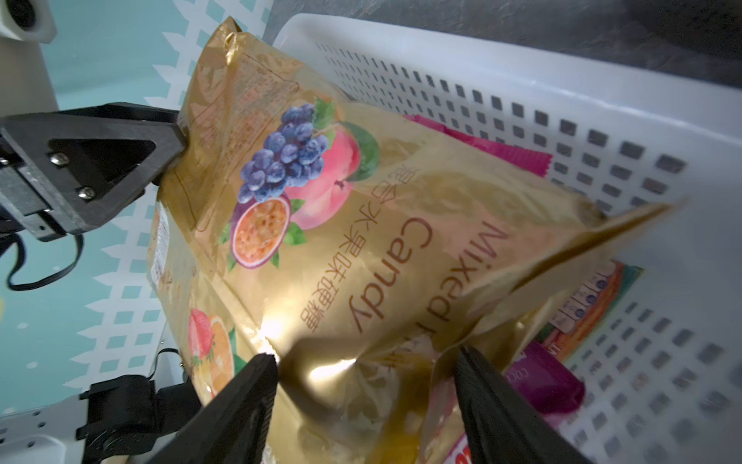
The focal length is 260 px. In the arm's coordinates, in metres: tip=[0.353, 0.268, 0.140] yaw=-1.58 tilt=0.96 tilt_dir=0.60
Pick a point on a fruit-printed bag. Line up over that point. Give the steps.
Fruit-printed bag: at (361, 242)
Where the gripper would land: (367, 373)
Error right in the picture ≈ 0.005 m (as if seen from straight overhead; perspective puts the point's pixel left of the landing spot)
Error up in the picture ≈ 0.044 m
Picture right, in the arm's axes = (cos(yaw), sin(yaw)) = (cos(-1.58), sin(-1.58)) = (-0.009, -1.000)
Picture up, in the arm's axes = (-sin(yaw), cos(yaw)) = (1.000, -0.009)
Move = error right × picture right + error up × picture up = 0.005 × (-0.009, -1.000) + 0.044 × (1.000, -0.009) = (0.044, -0.005) m
Target = tip + move = (0.353, 0.268) + (0.044, -0.005) = (0.397, 0.263) m
Length of the move = √(0.044² + (-0.005)²) = 0.044 m
Already lined up (within 0.02 m)? 0.044 ≥ 0.02, so no
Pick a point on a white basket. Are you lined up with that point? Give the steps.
White basket: at (640, 132)
Where the gripper would land: (367, 373)
Error right in the picture ≈ 0.088 m
Error up in the picture ≈ 0.074 m
Picture right, in the arm's axes = (cos(yaw), sin(yaw)) = (cos(-1.58), sin(-1.58)) = (-0.009, -1.000)
Picture up, in the arm's axes = (-sin(yaw), cos(yaw)) = (1.000, -0.009)
Move = error right × picture right + error up × picture up = 0.088 × (-0.009, -1.000) + 0.074 × (1.000, -0.009) = (0.073, -0.089) m
Target = tip + move = (0.353, 0.268) + (0.073, -0.089) = (0.426, 0.179) m
Length of the move = √(0.073² + (-0.089)²) = 0.115 m
Lined up (within 0.02 m)? 0.115 ≥ 0.02, so no
